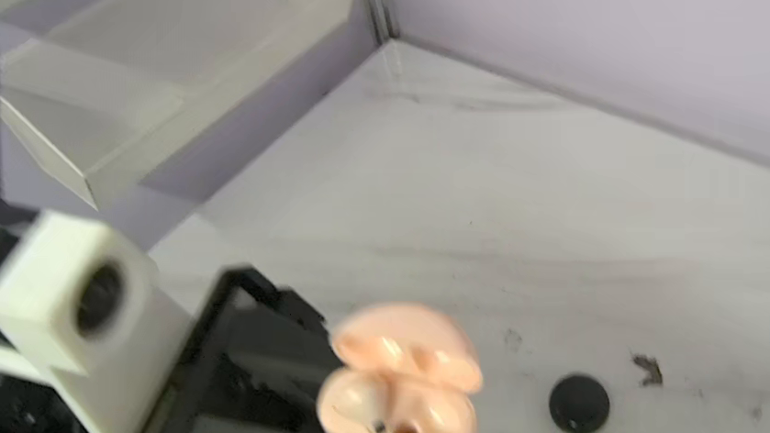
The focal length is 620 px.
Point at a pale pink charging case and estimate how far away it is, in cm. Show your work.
Location: (396, 407)
Edges: (342, 369), (470, 399)
Apparent span = √((470 - 342)² + (399 - 369)²) = 131 px
Real span ≈ 4.0 cm
Distance from the camera = focal length × real span / apparent span = 620 × 4.0 / 131 = 18.9 cm
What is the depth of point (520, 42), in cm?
80.0
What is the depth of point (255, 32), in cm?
71.9
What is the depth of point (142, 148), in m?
0.531
